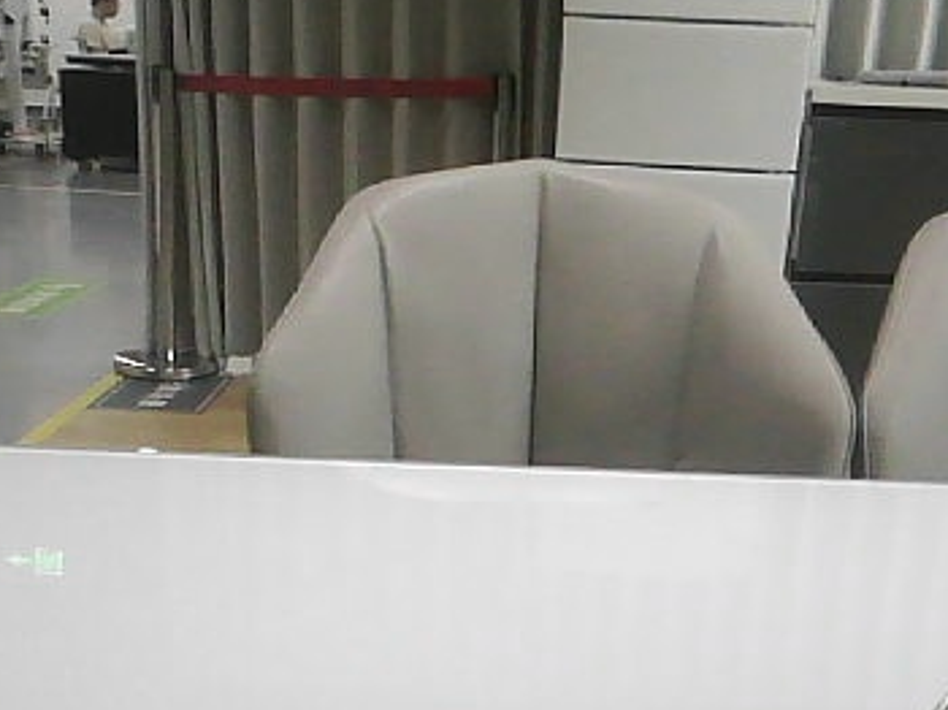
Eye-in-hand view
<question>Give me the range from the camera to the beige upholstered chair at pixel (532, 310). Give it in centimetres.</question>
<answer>113.8</answer>
